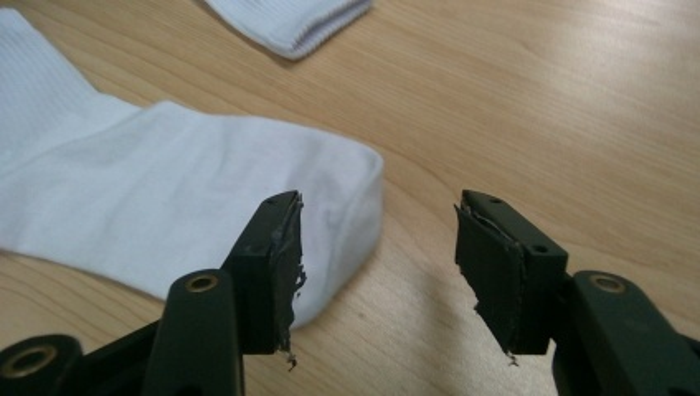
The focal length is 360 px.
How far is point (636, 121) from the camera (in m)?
0.160
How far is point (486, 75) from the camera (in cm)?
17.9
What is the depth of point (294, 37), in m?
0.183
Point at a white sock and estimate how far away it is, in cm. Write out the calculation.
Position in the image: (137, 185)
Endpoints: (127, 283), (194, 110)
Apparent size = √((194 - 127)² + (283 - 110)²) = 186 px
Real size ≈ 7.8 cm
Depth = focal length × real size / apparent size = 360 × 7.8 / 186 = 15.1 cm
